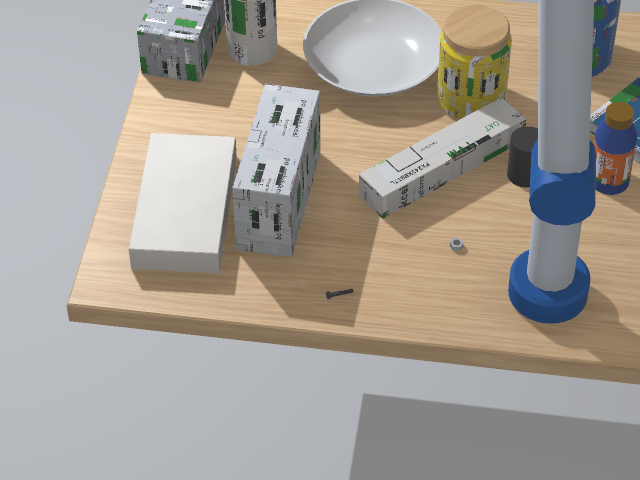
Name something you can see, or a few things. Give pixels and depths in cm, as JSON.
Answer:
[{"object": "bottle", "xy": [615, 149], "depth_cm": 196.8}, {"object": "cylinder", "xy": [521, 155], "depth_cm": 199.5}]

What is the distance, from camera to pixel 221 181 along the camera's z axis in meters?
1.99

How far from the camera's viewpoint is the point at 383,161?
79.06 inches

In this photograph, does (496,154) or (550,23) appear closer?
(550,23)

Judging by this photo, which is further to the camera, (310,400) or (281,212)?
(310,400)

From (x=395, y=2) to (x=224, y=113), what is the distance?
25.6 centimetres

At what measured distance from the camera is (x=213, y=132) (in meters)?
2.09

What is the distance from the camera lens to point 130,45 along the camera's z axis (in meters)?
3.10

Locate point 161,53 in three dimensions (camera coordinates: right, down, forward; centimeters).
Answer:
(-18.4, -21.7, 212.4)

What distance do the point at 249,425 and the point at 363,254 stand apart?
671mm

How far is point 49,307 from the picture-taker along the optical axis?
272.0 cm

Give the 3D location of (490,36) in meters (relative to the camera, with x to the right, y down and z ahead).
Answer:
(0.189, -0.226, 2.025)

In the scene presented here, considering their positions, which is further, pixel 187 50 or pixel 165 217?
pixel 187 50

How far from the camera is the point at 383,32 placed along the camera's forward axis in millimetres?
2192

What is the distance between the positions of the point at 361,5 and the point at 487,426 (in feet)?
2.25

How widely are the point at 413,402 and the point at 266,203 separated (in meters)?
0.77

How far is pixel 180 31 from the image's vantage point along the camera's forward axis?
2.10m

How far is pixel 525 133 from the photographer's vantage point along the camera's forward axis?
2.01m
